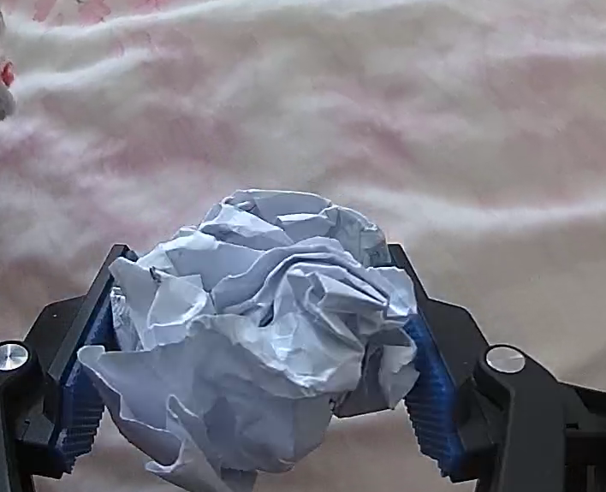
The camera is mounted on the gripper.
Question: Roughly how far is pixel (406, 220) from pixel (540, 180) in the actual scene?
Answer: 61 millimetres

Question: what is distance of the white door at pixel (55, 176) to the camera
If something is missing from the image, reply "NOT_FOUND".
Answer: NOT_FOUND

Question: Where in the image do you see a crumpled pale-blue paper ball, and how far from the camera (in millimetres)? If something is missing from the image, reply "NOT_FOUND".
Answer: (267, 328), 87 millimetres

